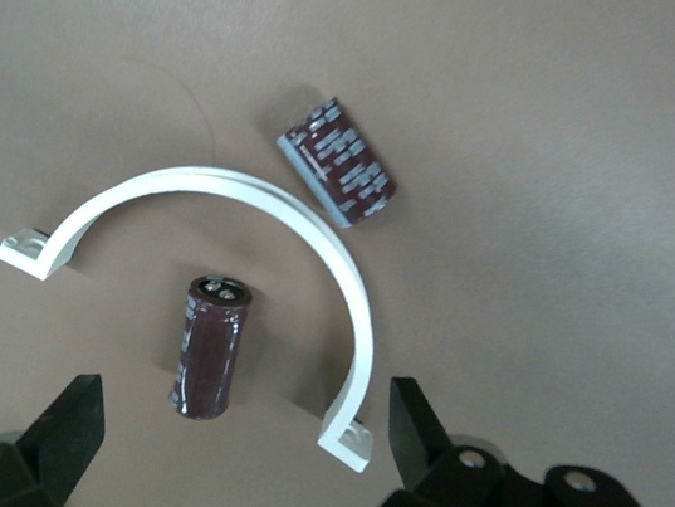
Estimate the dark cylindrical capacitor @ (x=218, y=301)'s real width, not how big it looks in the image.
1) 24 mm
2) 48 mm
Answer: 1) 24 mm
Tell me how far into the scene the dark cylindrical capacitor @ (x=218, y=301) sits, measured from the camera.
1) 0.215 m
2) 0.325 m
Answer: 1) 0.215 m
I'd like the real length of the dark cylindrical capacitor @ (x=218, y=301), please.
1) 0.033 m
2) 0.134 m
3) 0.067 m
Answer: 3) 0.067 m
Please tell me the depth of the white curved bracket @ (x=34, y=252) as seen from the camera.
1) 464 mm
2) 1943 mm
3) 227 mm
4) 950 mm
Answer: 3) 227 mm
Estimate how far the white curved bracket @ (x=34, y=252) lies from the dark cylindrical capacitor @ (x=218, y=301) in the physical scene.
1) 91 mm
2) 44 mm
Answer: 1) 91 mm
